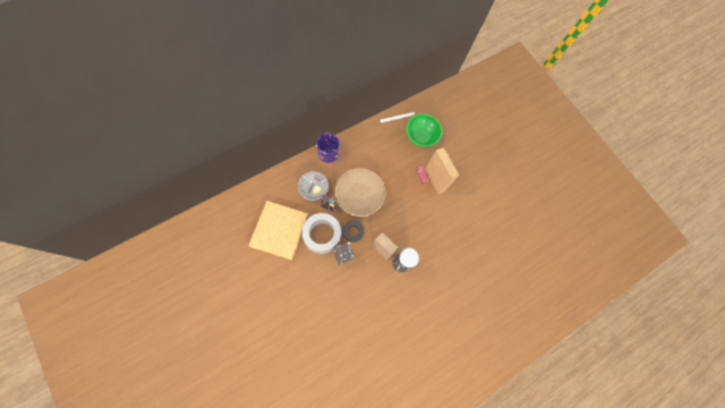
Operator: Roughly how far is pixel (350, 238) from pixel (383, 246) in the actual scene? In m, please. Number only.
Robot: 0.13
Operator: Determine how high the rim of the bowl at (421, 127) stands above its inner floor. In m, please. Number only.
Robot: 0.04
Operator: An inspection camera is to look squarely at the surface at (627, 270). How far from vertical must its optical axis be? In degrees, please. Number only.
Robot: 0
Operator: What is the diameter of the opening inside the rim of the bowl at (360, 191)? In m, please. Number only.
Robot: 0.15
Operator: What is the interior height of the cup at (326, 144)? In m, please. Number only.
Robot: 0.06
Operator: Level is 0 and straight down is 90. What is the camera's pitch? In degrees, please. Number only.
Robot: 72
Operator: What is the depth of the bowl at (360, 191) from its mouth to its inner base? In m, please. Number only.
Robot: 0.05
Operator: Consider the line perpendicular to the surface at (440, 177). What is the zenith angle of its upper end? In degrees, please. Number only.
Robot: 90
